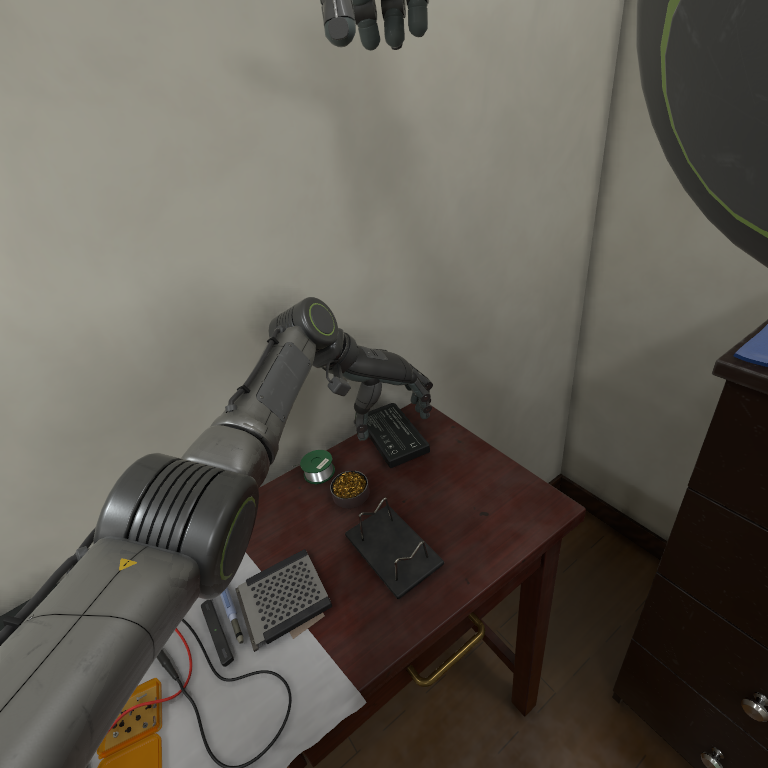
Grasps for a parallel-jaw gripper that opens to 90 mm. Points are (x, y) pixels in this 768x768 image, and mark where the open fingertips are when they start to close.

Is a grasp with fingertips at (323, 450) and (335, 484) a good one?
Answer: No

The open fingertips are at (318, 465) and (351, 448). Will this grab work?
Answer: No

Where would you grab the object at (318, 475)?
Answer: [[297, 477], [339, 463]]

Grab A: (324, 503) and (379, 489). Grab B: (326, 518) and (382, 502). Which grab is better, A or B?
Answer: A

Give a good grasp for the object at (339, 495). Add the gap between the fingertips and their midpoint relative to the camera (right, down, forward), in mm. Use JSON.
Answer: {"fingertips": [[326, 498], [375, 485]], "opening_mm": 80, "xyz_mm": [-53, 172, 732]}

